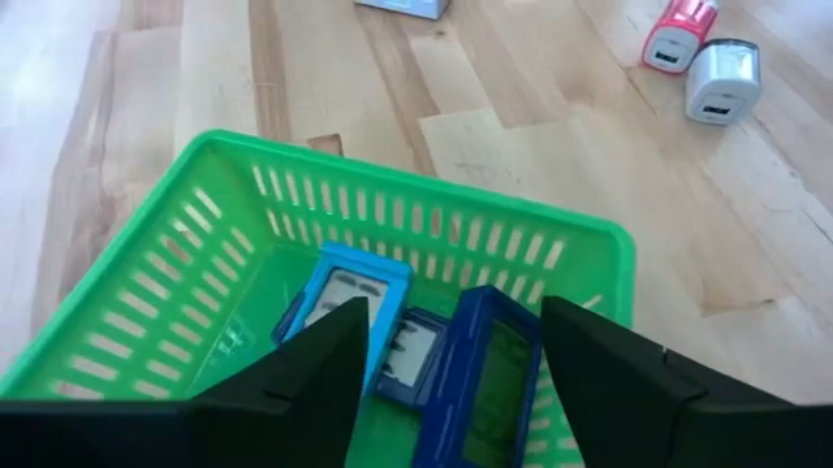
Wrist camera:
In the tool frame, what is the left/right and up/down move toward the pink cube near <677, 34>? Answer in mm. Roughly is fine. Return JSON. Count left and up as positive. Answer: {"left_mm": -134, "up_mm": 83}
How far sideways must you move the gripper to be aligned with the white cube near <723, 78>? Answer in mm. Roughly is fine. Return JSON. Positive means left. Answer: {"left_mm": -142}
How far forward, along the gripper's axis, is the white cube near <723, 78> from the tips of the jaws? Answer in mm. Roughly is fine. Return JSON. Answer: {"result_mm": 130}
In camera terms, does the TCP go up or down to point at the white cube near <723, 78>? Return JSON. Answer: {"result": "up"}
What forward distance along the gripper's axis separates the fingertips from the pink cube near <677, 34>? Answer in mm. Roughly is fine. Return JSON. Answer: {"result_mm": 163}
